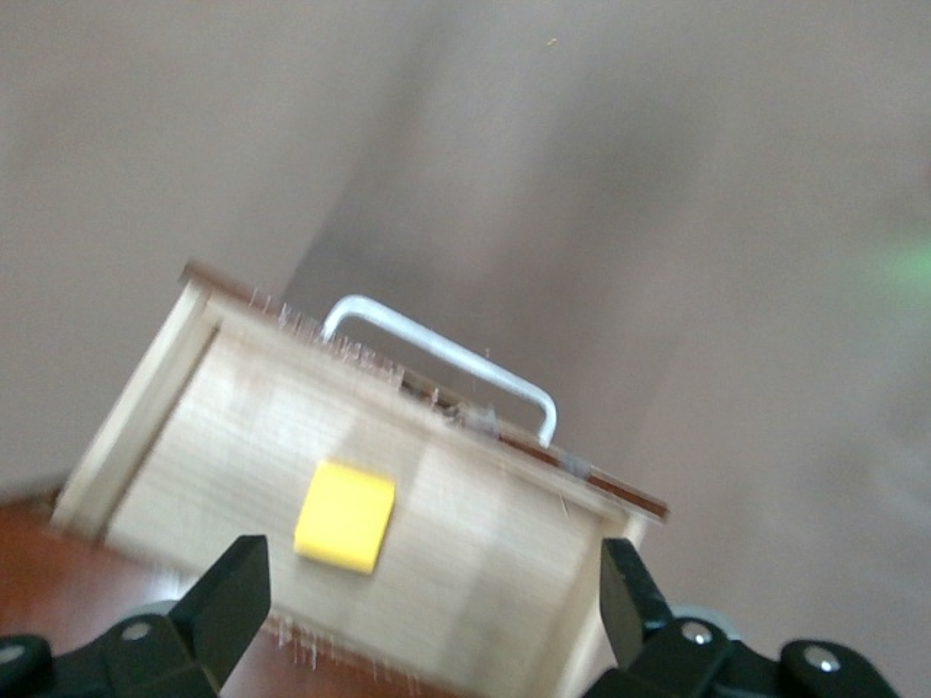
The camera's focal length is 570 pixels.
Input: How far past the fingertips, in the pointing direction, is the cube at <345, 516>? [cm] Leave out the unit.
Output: 17.3
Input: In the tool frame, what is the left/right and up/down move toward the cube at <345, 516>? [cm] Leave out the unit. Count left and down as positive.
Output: 6.6, 5.1
